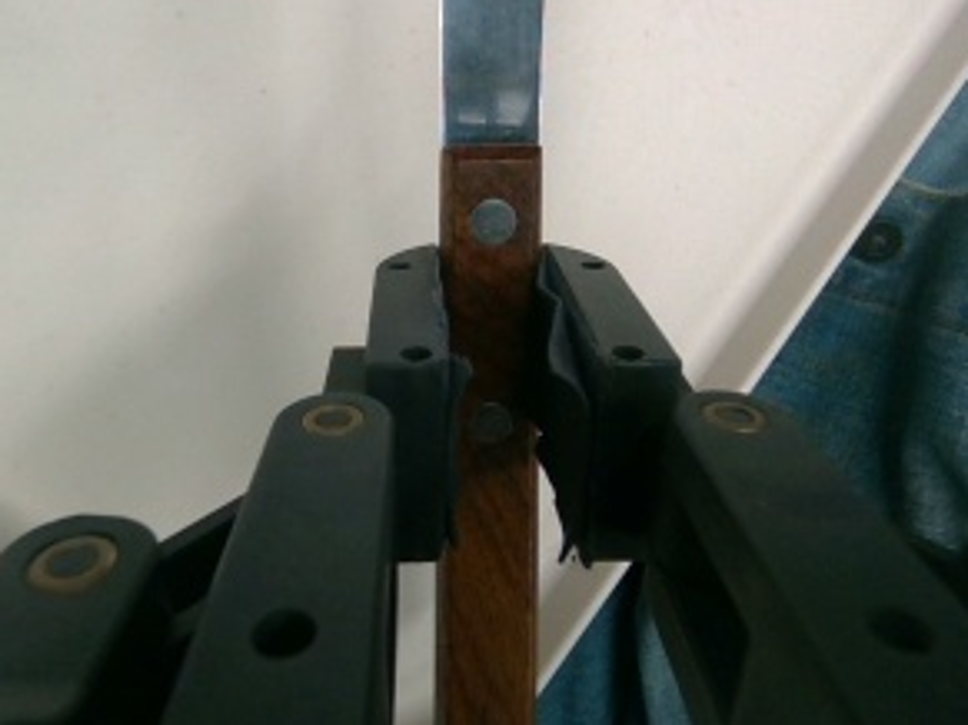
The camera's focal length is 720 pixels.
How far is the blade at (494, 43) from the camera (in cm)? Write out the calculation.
Real size ≈ 1.3 cm
Edges: (444, 43), (540, 43)
Size in pixels = 540 - 444 = 96 px
Distance from the camera = focal length · real size / size in pixels = 720 · 1.3 / 96 = 9.8 cm
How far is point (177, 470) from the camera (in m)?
0.133
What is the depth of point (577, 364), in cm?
8.9
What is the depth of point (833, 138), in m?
0.175
